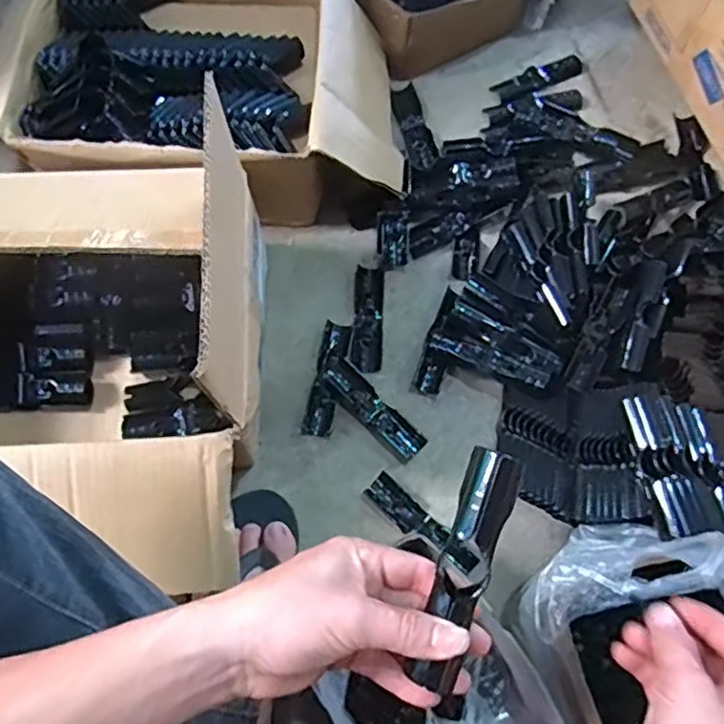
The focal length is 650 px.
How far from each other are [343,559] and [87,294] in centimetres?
50.5

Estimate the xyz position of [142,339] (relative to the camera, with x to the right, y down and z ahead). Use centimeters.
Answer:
(-23.8, -2.5, 70.7)

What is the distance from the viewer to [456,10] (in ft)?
2.666

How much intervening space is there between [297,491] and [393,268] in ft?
0.911

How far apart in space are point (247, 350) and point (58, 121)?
1.117ft

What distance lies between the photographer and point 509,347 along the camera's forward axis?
699mm

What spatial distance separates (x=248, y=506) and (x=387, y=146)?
43.5 centimetres

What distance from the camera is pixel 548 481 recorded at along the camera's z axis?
2.132 feet

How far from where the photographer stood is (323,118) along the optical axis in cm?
68.3

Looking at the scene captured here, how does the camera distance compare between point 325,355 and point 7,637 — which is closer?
point 7,637

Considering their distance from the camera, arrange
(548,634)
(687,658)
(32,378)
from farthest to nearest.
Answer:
(32,378) > (548,634) > (687,658)

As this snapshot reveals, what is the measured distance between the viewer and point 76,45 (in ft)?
2.352

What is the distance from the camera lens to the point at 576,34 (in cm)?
90.8

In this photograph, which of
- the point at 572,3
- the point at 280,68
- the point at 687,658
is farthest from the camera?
the point at 572,3

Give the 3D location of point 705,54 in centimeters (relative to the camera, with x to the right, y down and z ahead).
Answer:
(37.3, -33.4, 70.9)

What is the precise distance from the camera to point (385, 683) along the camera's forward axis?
1.214 feet

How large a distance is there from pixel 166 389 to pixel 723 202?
2.300 ft

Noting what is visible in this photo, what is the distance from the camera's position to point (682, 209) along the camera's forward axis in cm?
80.3

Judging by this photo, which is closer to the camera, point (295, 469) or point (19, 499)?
point (19, 499)

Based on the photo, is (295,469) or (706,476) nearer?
(706,476)

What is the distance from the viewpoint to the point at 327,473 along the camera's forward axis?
684 millimetres

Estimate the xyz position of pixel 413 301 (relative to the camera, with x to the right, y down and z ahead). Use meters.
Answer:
(0.060, -0.069, 0.756)

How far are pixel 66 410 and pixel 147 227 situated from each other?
23.5 cm
